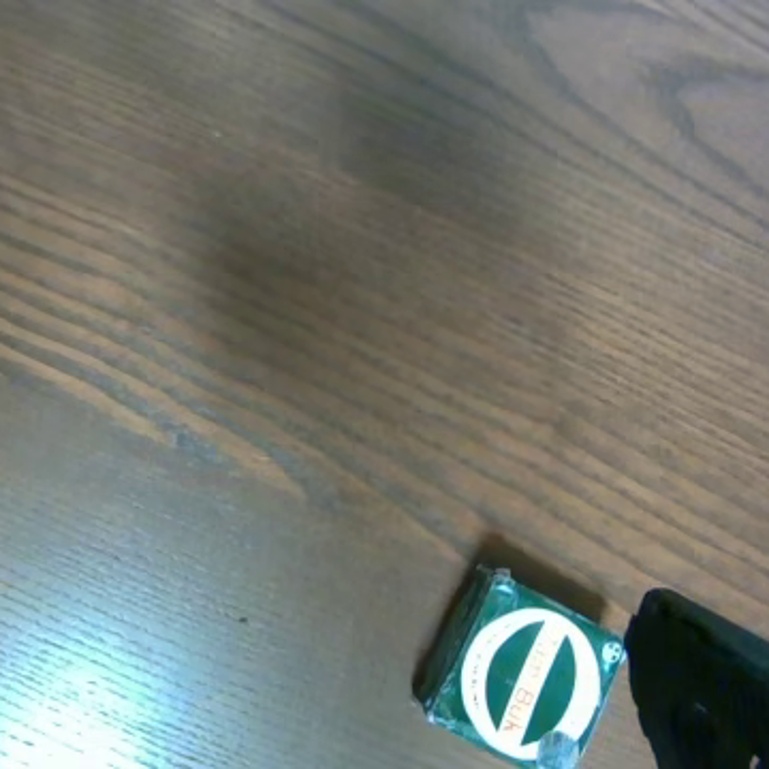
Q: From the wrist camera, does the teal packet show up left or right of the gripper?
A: right
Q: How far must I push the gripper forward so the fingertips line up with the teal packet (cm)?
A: around 12.3 centimetres
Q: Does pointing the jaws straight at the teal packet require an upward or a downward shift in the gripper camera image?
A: down
